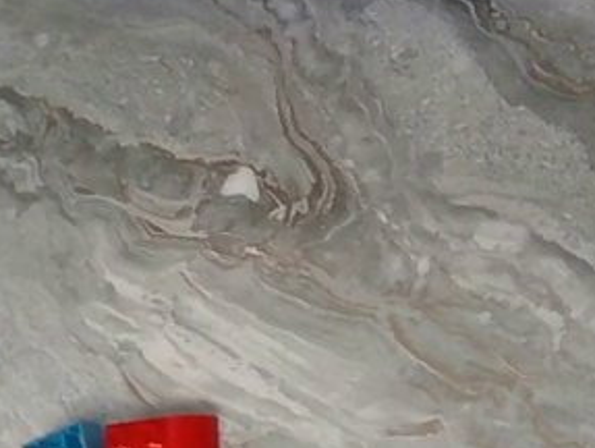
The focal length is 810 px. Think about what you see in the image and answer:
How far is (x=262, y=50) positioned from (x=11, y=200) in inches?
6.54

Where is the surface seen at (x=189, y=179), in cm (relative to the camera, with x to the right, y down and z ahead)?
(-5.7, -2.4, 43.0)

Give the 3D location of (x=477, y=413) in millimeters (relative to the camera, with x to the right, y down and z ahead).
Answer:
(76, 79, 346)

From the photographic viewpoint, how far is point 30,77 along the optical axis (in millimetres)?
490

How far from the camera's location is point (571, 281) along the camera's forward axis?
350mm

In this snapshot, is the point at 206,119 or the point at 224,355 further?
the point at 206,119

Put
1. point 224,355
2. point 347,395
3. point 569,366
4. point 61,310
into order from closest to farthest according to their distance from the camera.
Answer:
point 569,366 → point 347,395 → point 224,355 → point 61,310

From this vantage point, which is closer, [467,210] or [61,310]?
[467,210]

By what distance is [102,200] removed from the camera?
17.43 inches

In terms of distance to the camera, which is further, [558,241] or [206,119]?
[206,119]

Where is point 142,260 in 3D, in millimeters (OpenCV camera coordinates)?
(-80, 18, 422)

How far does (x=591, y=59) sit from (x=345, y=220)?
14.2 cm

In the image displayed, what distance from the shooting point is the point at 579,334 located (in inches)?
13.49

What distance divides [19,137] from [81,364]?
0.481ft

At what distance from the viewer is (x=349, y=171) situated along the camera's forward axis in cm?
40.1

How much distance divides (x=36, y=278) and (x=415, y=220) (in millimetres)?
205

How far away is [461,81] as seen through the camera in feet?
1.304

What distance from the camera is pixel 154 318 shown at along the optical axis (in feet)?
1.343

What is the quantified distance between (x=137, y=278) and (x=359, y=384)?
0.423 feet

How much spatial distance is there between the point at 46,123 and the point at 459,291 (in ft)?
0.855

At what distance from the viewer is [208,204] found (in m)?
0.421

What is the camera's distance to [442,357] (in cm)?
35.8

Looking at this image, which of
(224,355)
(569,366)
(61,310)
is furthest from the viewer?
(61,310)
